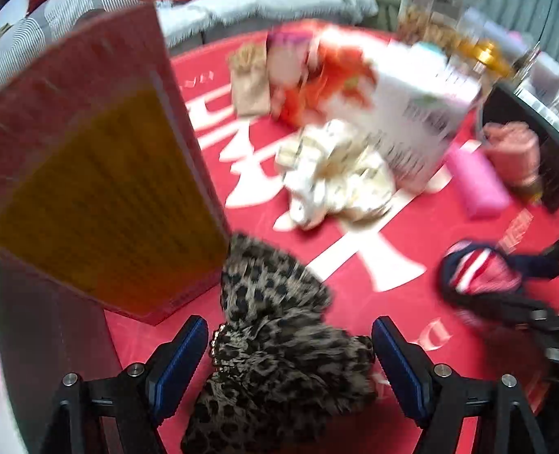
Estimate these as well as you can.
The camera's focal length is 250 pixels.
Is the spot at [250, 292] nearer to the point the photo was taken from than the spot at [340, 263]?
Yes.
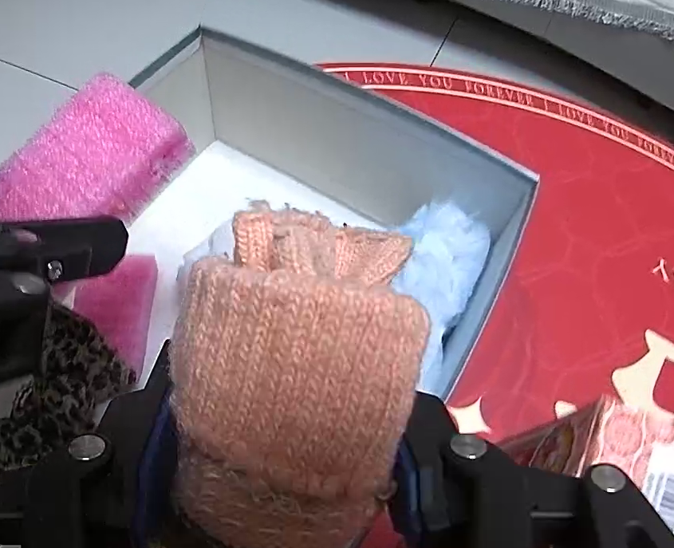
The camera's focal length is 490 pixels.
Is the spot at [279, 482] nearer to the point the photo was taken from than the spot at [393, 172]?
Yes.
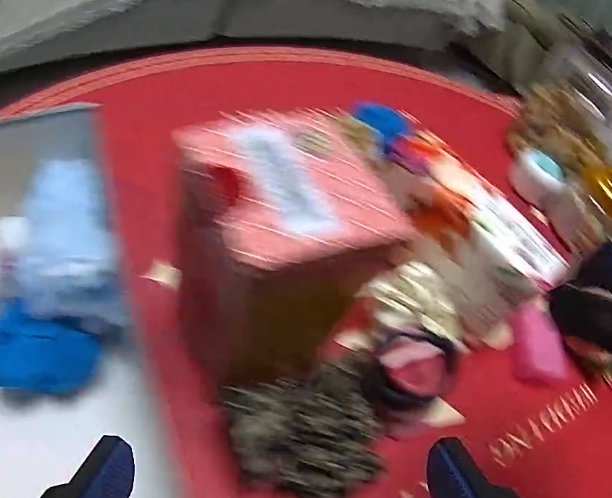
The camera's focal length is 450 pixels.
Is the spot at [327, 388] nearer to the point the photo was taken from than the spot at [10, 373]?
No.
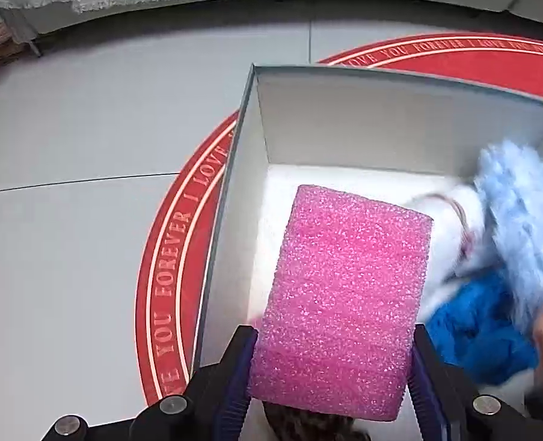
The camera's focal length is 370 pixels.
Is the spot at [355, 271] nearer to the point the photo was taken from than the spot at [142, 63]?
Yes.
